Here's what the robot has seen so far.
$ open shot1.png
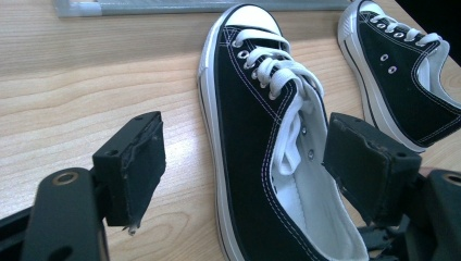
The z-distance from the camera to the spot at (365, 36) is 12 inches.
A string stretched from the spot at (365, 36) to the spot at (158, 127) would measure 13 inches.
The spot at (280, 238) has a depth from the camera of 5 inches.
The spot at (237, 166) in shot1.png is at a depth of 6 inches.
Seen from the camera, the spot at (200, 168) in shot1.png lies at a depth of 7 inches.
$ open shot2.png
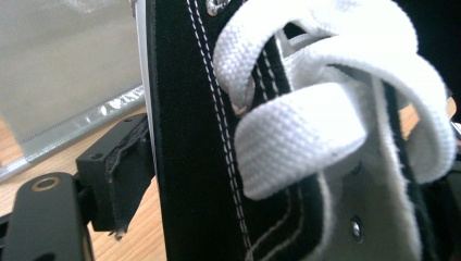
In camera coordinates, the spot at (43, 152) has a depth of 9 inches.
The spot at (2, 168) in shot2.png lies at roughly 9 inches from the camera.
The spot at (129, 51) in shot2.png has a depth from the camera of 12 inches.
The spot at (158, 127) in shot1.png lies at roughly 4 inches from the camera.
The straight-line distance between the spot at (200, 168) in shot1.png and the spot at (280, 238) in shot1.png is 3 inches.
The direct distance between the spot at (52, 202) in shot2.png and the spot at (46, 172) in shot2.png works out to 9 inches.
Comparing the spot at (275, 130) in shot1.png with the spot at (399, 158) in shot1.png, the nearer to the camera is the spot at (399, 158) in shot1.png.
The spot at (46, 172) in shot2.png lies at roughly 9 inches from the camera.
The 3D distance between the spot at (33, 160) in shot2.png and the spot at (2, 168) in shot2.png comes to 1 inch.
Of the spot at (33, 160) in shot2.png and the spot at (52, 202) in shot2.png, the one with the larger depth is the spot at (33, 160) in shot2.png.
